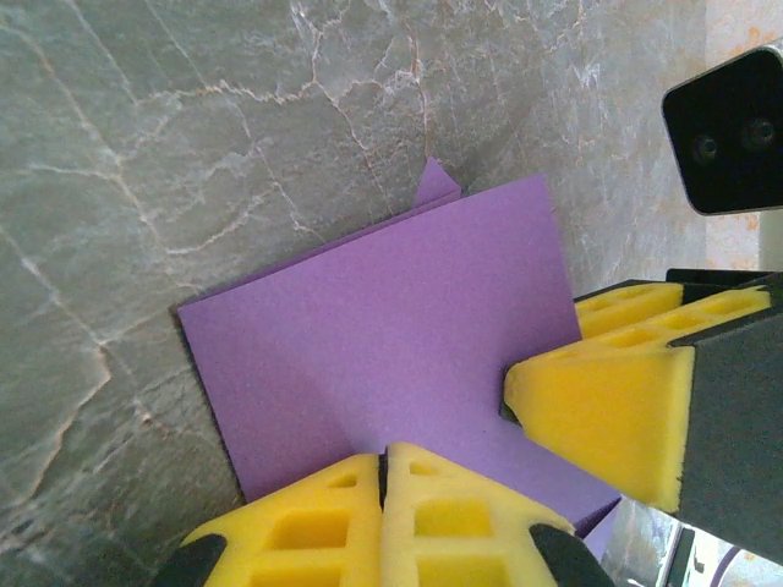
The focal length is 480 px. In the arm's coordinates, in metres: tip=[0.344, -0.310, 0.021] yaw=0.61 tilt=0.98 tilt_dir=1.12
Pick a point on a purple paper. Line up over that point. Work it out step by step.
Purple paper: at (384, 339)
Going straight down, the gripper lands at: (360, 463)
Error right in the image ≈ 0.000 m
Error up in the image ≈ 0.027 m
Image right, in the arm's axes = (cos(yaw), sin(yaw)) = (cos(0.61), sin(0.61)) = (0.820, 0.573)
Image up, in the arm's axes = (-sin(yaw), cos(yaw)) = (-0.573, 0.820)
Move = error right * image right + error up * image up = 0.000 * (0.820, 0.573) + 0.027 * (-0.573, 0.820) = (-0.015, 0.022) m
New position = tip + move = (0.344, -0.310) + (-0.015, 0.022) = (0.329, -0.288) m
Length of the move = sqrt((-0.015)^2 + 0.022^2) = 0.027 m
Already lined up (within 0.02 m)? 0.027 >= 0.02, so no
